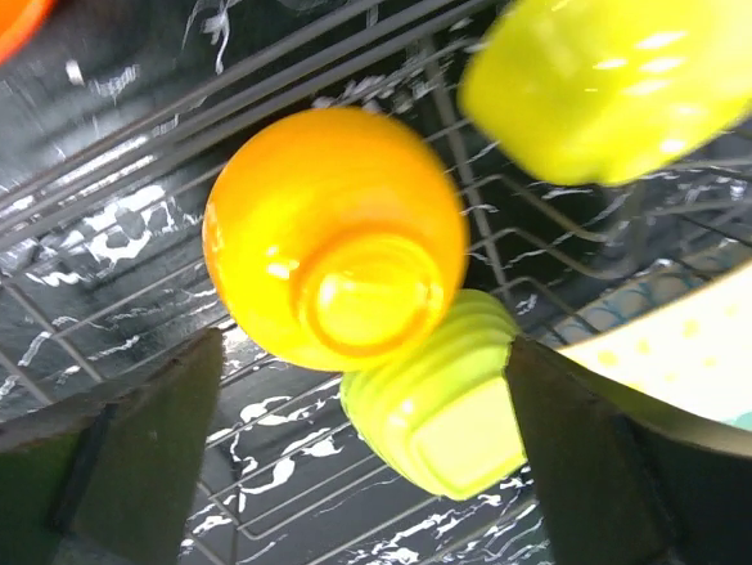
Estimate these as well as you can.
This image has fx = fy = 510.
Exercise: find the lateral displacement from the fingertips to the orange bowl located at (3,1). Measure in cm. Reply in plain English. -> From here, 10.4 cm to the left.
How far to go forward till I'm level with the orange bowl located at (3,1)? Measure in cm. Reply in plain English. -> Something like 7.5 cm.
